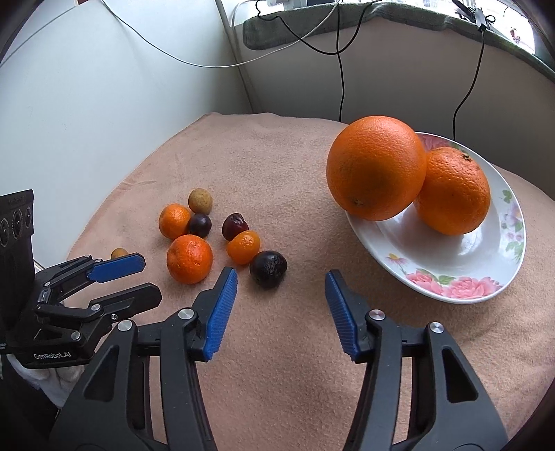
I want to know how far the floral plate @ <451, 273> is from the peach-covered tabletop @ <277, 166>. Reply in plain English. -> I'd say 202 mm.
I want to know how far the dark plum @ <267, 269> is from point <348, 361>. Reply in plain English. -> I'd say 83 mm.
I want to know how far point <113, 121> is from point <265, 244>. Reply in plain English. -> I'd say 345 mm.
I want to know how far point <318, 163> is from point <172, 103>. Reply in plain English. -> I'd say 332 mm.
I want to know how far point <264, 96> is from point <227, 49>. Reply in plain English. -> I'd say 163 mm.
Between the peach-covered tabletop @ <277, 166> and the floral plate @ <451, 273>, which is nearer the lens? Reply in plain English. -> Should be the floral plate.
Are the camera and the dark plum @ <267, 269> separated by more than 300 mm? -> No
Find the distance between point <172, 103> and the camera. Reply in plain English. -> 348 mm, roughly.
